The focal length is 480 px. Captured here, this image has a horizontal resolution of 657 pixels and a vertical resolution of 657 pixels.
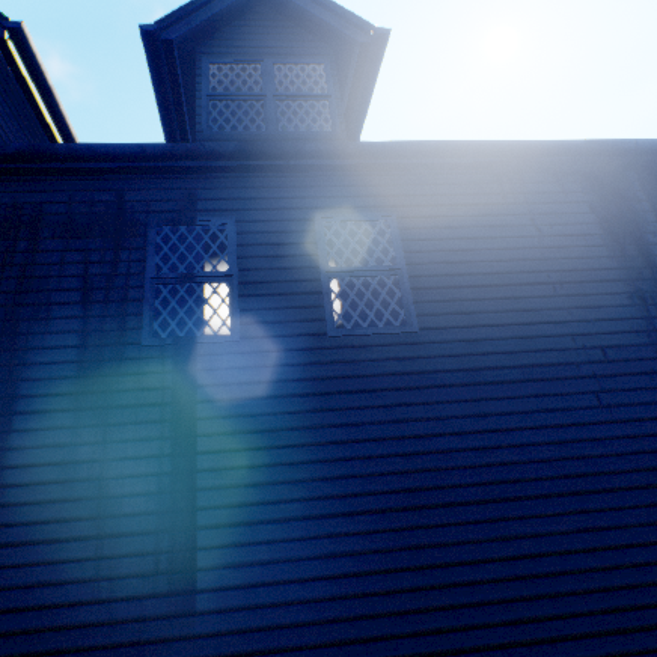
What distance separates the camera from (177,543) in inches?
177

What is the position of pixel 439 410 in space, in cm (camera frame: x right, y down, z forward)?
(115, 85, 530)

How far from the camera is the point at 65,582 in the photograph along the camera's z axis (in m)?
4.25

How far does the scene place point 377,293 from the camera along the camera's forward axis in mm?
6095

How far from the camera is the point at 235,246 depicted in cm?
557

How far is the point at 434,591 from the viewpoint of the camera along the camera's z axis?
470 cm

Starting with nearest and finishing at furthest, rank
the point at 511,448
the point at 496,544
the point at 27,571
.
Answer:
the point at 27,571, the point at 496,544, the point at 511,448

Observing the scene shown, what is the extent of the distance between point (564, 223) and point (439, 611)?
188 inches

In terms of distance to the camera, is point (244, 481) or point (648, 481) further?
point (648, 481)

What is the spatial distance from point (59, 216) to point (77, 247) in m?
0.51

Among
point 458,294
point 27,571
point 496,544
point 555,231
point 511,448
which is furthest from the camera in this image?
point 555,231

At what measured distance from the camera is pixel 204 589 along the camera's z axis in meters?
4.40

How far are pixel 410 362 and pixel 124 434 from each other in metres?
3.08

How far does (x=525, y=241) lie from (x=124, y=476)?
536 cm

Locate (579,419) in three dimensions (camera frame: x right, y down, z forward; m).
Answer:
(2.68, 0.96, 5.51)

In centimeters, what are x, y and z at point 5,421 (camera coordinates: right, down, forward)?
(-318, 90, 459)

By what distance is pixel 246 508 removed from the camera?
4.68 meters

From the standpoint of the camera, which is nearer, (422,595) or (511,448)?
(422,595)

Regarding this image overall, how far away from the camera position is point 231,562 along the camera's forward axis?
4.51 meters

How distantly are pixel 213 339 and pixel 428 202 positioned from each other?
3277 mm

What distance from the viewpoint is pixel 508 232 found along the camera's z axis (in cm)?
625

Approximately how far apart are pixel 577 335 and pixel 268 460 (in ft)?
12.6

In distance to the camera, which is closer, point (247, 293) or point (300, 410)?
point (300, 410)
